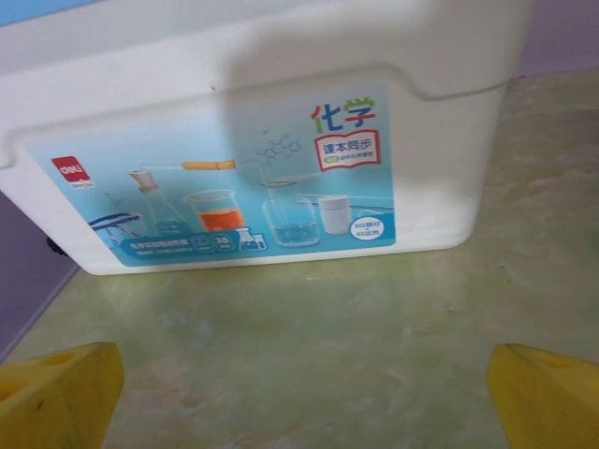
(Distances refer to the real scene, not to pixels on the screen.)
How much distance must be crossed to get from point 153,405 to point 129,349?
45mm

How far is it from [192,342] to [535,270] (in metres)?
0.196

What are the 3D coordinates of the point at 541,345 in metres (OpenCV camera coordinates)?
(0.112, 0.056, 0.168)

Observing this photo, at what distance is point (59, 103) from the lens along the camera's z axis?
0.165 metres

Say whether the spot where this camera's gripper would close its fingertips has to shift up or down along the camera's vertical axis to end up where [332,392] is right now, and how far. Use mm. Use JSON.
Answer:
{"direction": "down", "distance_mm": 49}

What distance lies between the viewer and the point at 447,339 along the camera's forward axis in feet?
0.590

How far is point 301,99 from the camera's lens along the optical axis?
0.509 feet

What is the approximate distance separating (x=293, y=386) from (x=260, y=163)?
0.362 feet

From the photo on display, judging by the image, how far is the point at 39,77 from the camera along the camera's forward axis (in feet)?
0.507

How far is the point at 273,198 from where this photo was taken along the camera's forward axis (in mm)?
196

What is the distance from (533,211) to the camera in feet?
0.763

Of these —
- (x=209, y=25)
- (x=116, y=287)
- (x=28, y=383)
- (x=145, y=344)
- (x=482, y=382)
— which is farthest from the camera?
(x=116, y=287)

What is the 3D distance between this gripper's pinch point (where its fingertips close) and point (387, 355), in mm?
101

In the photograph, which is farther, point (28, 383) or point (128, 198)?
point (128, 198)

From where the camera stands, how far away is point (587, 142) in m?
0.275

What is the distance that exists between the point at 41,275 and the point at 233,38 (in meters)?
0.313

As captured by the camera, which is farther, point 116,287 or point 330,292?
point 116,287

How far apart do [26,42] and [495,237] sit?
0.251 meters

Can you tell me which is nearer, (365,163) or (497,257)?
(365,163)

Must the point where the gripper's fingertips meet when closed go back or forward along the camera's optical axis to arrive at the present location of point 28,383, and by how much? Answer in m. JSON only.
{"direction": "back", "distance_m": 0.025}

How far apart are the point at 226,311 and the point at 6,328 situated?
0.218 m

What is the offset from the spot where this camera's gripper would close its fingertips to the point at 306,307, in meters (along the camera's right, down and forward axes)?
(0.003, 0.019, 0.119)

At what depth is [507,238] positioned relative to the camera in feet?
0.725

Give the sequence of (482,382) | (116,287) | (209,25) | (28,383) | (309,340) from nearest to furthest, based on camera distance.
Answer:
(28,383), (209,25), (482,382), (309,340), (116,287)

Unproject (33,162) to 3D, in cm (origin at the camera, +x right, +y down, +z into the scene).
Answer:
(-14.0, -3.3, 19.2)

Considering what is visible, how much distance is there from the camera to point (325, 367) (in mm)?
183

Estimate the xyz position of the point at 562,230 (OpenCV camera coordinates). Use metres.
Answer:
(0.156, 0.004, 0.216)
